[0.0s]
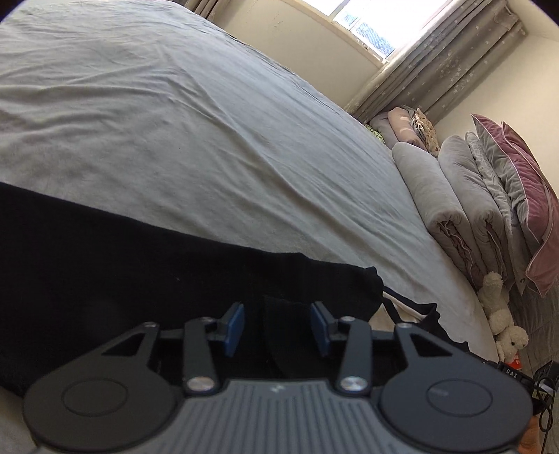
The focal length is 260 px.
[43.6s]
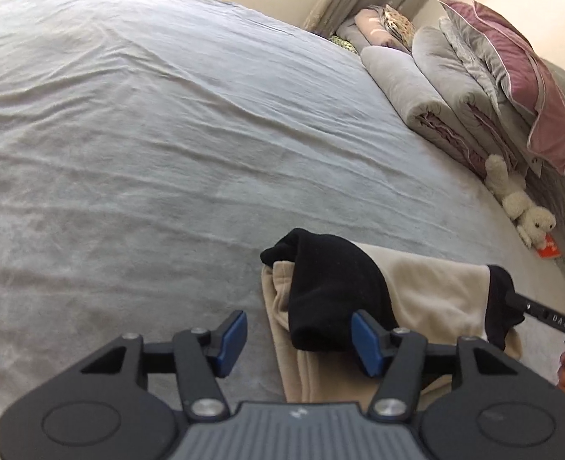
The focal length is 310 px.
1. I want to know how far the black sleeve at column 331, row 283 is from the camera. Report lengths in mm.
210 mm
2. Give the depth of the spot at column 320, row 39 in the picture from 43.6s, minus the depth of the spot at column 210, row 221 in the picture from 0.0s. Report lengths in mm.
1023 mm
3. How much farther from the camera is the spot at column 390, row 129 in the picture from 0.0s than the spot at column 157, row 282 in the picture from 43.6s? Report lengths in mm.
1515 mm
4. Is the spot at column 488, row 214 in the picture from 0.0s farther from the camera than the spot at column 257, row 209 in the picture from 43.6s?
yep
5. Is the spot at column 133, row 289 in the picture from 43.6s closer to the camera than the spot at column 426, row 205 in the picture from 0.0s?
yep
